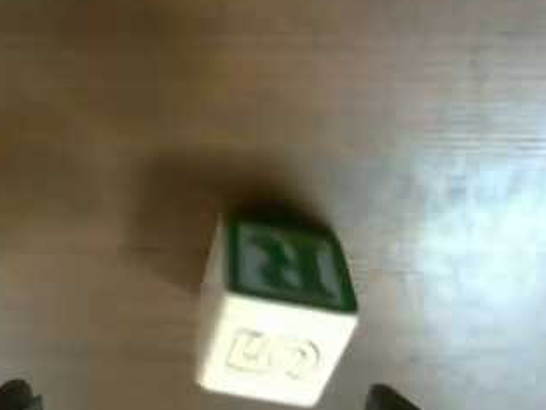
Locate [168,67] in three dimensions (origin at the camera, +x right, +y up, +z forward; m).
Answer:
(-0.022, 0.029, 0.117)

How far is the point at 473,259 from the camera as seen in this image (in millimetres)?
151

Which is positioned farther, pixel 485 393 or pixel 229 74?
pixel 485 393

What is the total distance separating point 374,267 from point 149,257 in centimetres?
5.8

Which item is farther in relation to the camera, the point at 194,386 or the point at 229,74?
the point at 194,386

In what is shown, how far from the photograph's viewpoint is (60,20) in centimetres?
11.0

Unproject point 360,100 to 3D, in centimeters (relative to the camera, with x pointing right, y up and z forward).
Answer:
(1.8, 2.2, 12.5)

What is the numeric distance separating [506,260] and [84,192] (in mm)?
107

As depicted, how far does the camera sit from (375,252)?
0.483ft

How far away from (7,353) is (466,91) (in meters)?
0.141

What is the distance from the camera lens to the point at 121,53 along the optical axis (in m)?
0.115

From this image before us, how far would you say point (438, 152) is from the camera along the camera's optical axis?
0.133 m

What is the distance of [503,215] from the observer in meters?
0.144

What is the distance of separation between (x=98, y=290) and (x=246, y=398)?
2.36 inches

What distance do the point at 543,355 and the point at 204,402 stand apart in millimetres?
99

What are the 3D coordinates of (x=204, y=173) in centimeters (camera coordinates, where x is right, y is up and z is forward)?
(-1.6, 0.7, 13.2)

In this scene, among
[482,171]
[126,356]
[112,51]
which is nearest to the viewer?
[112,51]

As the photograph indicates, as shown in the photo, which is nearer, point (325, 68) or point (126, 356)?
point (325, 68)

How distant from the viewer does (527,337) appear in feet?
0.549

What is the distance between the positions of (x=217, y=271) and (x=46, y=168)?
0.047 metres

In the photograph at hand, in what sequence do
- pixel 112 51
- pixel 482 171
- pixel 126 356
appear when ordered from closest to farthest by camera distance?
pixel 112 51, pixel 482 171, pixel 126 356

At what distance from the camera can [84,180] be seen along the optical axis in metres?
0.130

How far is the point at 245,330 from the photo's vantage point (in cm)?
11.5
